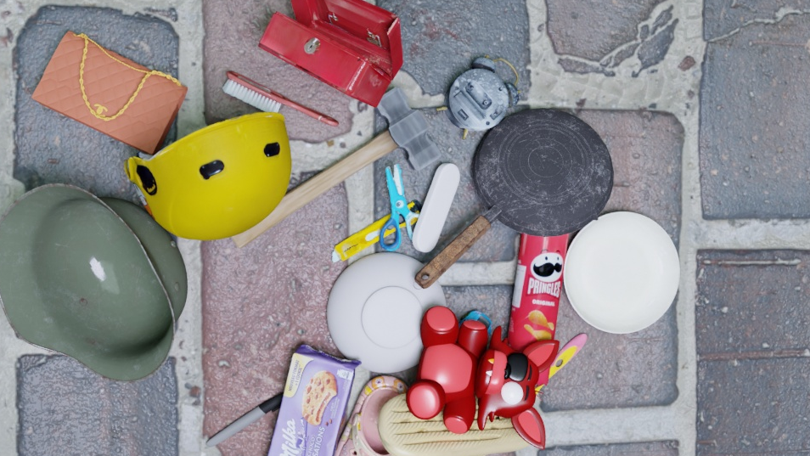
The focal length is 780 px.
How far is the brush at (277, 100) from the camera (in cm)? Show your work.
Opposite edges: (226, 73), (337, 126)
Physical size across the view ≈ 17.5 cm
Size in pixels = √((337 - 226)² + (126 - 73)²) = 123 px
Depth = focal length · physical size / size in pixels = 780 · 17.5 / 123 = 111.0 cm
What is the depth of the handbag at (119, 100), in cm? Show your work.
Opposite edges: (48, 61), (173, 121)
Physical size across the view ≈ 18.9 cm
Size in pixels = √((173 - 48)² + (121 - 61)²) = 139 px
Depth = focal length · physical size / size in pixels = 780 · 18.9 / 139 = 106.1 cm
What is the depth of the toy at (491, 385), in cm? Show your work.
Opposite edges: (405, 400), (544, 429)
Physical size across the view ≈ 19.3 cm
Size in pixels = √((544 - 405)² + (429 - 400)²) = 142 px
Depth = focal length · physical size / size in pixels = 780 · 19.3 / 142 = 106.0 cm
